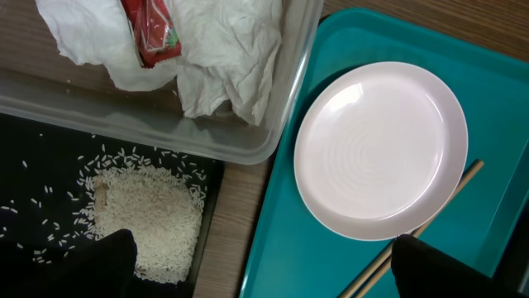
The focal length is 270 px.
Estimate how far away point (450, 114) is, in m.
0.285
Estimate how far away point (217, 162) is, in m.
0.276
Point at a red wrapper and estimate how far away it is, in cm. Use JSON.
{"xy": [159, 45], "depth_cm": 21.9}
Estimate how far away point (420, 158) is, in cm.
30.0
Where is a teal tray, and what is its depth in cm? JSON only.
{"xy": [306, 261], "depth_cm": 31.2}
